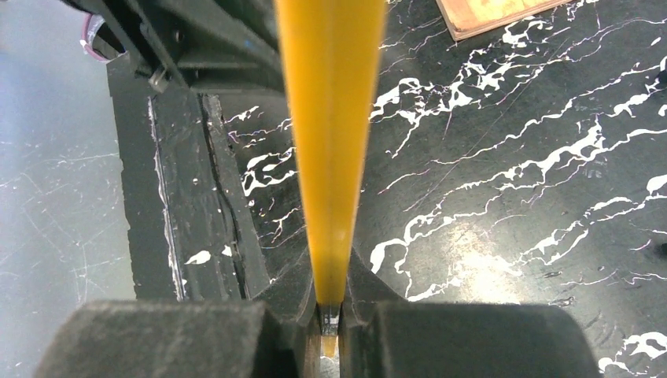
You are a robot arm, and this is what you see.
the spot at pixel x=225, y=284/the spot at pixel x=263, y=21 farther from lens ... The spot at pixel x=225, y=284.
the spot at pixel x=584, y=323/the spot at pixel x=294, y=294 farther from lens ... The spot at pixel x=584, y=323.
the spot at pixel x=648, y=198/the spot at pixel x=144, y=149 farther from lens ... The spot at pixel x=144, y=149.
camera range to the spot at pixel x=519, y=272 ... 11 in.
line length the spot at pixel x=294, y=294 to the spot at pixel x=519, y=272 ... 10 in.
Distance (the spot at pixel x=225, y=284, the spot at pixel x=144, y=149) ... 8 in.
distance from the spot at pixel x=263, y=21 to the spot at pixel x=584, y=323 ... 12 in.
